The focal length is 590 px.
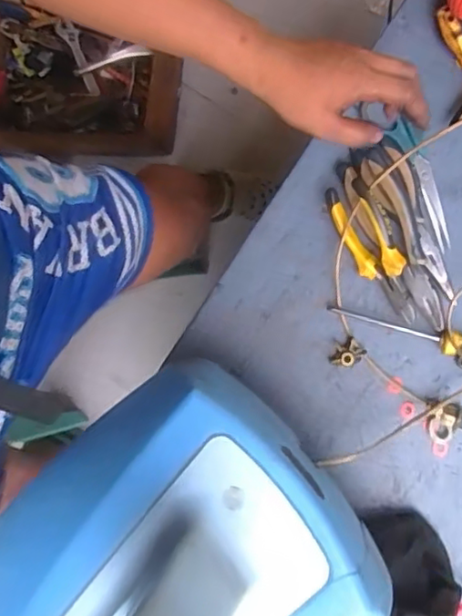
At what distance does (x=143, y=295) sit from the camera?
1.394 meters

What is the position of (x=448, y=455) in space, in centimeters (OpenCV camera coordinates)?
(22.7, 14.4, 64.0)

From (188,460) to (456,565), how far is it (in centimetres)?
29.8

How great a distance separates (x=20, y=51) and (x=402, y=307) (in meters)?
1.148

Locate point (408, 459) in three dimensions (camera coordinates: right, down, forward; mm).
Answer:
(186, 147, 648)

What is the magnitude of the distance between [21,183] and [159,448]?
0.862ft

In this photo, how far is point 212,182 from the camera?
4.145 ft

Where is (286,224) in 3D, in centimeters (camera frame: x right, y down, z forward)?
(6.1, -9.6, 65.6)

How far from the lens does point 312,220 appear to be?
65.3cm

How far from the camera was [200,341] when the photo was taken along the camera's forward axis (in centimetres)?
67.5

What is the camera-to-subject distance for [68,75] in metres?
1.355

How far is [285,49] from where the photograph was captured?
43.8 centimetres

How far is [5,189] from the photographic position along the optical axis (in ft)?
1.802

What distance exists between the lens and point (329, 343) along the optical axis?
653 mm

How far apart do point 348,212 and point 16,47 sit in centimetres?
107.0

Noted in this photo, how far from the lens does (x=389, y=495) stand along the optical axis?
65.4 centimetres

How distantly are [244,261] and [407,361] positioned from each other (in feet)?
0.671

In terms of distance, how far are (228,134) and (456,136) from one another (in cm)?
82.9
